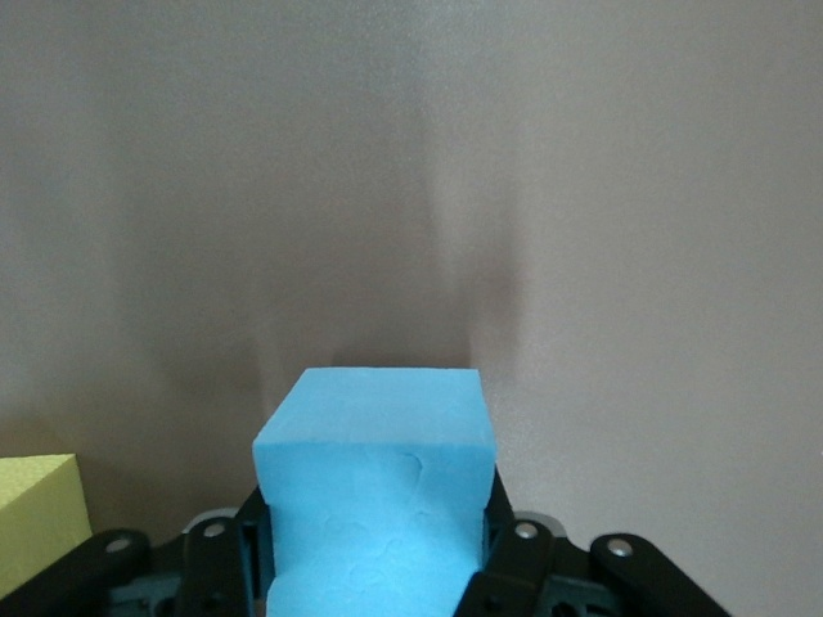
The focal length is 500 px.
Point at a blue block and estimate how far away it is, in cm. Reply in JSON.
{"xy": [376, 456], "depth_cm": 12.0}
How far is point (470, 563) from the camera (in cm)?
12.5
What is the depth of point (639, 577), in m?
0.096
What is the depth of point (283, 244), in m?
0.175
